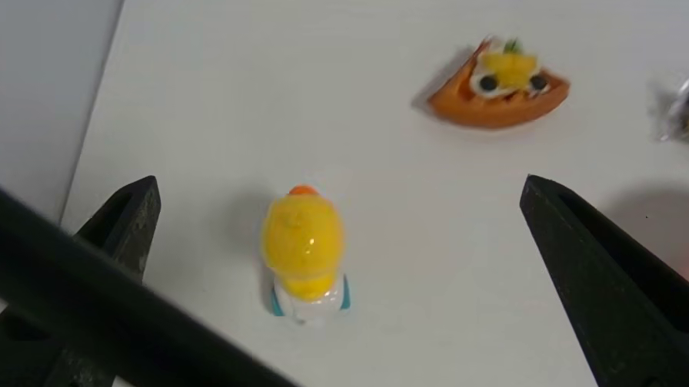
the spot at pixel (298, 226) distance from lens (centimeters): 28.4
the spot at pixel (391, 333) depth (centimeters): 36.8
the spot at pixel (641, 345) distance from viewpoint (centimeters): 8.3
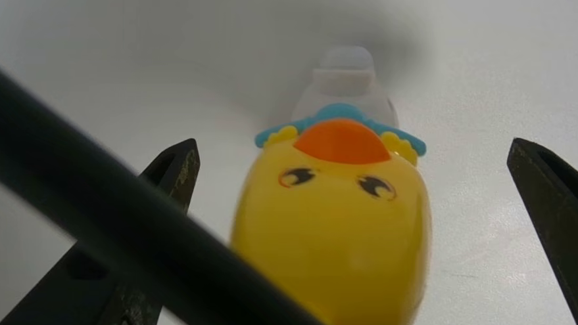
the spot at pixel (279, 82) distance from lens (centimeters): 19.1
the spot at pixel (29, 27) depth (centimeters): 20.7
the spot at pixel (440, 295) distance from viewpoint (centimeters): 20.0
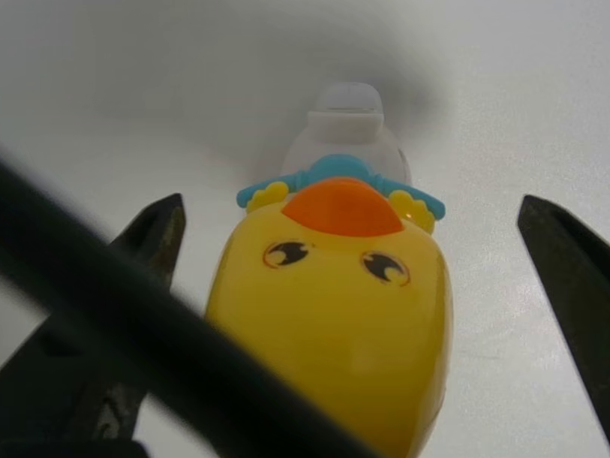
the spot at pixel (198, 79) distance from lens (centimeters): 18.0
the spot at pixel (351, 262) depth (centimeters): 8.0
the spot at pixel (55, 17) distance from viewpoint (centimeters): 18.1
